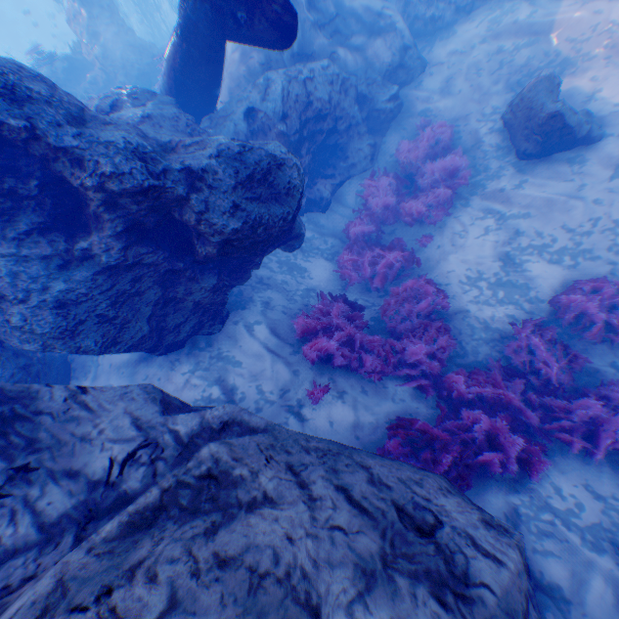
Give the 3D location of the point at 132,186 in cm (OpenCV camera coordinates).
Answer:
(-245, -171, 434)

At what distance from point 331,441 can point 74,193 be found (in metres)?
5.24

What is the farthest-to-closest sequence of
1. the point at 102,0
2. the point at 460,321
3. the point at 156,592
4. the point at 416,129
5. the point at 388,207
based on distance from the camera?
the point at 102,0 → the point at 416,129 → the point at 388,207 → the point at 460,321 → the point at 156,592

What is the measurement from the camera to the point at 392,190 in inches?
366

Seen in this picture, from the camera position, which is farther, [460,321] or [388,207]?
[388,207]

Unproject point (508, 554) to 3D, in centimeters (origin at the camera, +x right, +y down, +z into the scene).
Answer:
(158, 195, 248)

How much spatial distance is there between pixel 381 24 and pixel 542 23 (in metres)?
4.51

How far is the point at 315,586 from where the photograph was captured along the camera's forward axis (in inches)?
77.1

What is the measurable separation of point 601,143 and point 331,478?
31.7 ft

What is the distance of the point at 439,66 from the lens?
10.3m

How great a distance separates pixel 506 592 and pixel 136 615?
239cm

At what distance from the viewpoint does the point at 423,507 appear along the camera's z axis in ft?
9.21

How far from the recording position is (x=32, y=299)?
15.2 feet

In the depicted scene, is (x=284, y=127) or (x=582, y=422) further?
(x=284, y=127)

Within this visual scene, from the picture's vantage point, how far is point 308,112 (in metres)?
8.42

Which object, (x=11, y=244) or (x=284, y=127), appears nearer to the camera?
(x=11, y=244)

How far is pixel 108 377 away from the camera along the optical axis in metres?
6.97

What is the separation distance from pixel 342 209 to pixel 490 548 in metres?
9.03

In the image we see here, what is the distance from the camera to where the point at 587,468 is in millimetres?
4900

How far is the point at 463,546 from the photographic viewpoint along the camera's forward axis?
245cm

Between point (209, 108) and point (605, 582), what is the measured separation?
11.8 m

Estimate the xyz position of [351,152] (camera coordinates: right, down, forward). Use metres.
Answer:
(1.36, -5.08, 10.11)

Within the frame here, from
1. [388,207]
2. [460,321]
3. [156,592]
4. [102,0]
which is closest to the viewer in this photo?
[156,592]
